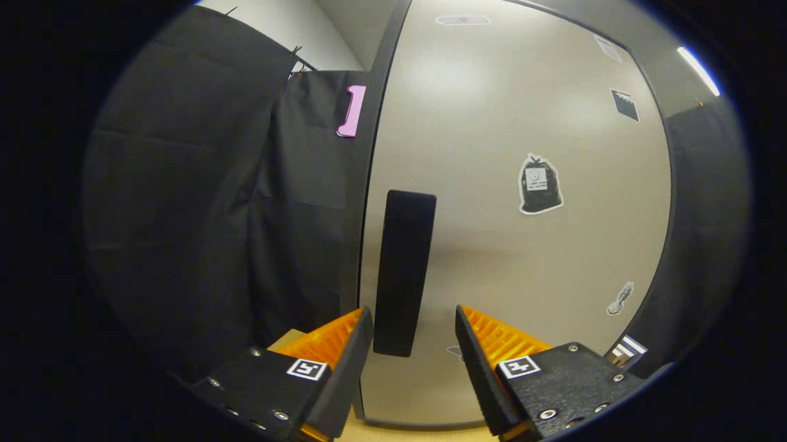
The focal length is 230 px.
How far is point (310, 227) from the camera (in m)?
0.871
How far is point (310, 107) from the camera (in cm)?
100.4
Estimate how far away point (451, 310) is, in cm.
17.3
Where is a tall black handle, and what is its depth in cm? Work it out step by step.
Location: (409, 215)
Opposite edges: (379, 271), (425, 276)
Size in pixels = √((425 - 379)² + (276 - 271)²) = 46 px
True size ≈ 3.1 cm
Distance = focal length · true size / size in pixels = 230 · 3.1 / 46 = 15.5 cm
